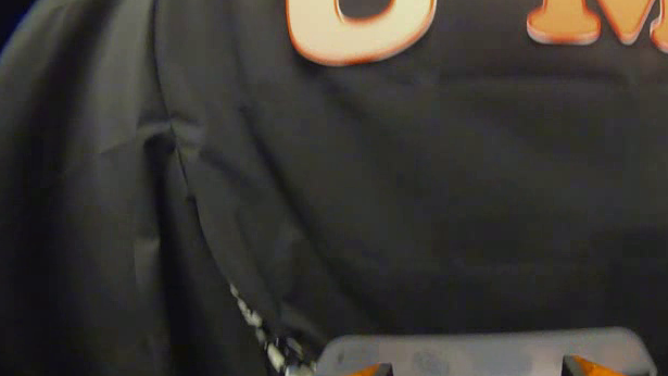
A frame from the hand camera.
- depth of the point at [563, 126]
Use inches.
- 18.4 in
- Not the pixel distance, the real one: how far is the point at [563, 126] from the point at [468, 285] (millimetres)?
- 401 mm
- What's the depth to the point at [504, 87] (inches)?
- 19.2 in
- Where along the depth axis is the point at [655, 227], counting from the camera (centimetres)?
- 43.8 cm
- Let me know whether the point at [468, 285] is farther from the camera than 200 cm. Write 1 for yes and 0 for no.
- 0
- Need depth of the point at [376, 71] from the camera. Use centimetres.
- 56.5 cm
